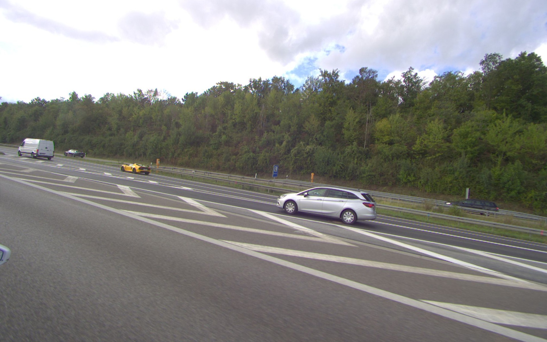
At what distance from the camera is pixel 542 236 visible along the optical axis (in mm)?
20260

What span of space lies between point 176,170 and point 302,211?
107 feet

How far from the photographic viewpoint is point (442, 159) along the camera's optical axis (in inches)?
1602

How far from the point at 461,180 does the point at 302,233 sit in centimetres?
3655

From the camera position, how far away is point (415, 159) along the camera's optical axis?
4163 centimetres

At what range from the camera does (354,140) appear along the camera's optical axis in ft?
148

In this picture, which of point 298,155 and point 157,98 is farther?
point 157,98

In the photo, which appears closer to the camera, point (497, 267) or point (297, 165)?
point (497, 267)

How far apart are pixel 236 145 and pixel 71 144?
50.5m

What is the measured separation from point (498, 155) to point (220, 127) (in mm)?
47293

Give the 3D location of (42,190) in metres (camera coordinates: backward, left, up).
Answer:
(-10.19, 8.43, -0.43)

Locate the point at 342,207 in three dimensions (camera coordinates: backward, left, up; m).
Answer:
(-12.07, -2.92, -1.18)

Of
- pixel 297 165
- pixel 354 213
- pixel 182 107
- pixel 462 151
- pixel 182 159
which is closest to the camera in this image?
pixel 354 213

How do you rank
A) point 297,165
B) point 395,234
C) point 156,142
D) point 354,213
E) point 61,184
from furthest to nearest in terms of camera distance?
point 156,142
point 297,165
point 61,184
point 354,213
point 395,234

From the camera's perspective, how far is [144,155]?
206 feet

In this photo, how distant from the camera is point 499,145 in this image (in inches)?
1588

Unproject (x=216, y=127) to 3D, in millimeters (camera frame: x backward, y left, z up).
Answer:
(-65147, 13459, 11460)

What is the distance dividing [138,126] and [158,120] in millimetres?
9563

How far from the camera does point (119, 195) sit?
11.8m

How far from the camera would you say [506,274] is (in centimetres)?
679

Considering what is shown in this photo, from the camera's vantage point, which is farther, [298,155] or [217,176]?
[298,155]

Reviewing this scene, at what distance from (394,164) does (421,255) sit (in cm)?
3685

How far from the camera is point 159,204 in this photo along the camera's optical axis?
35.5ft
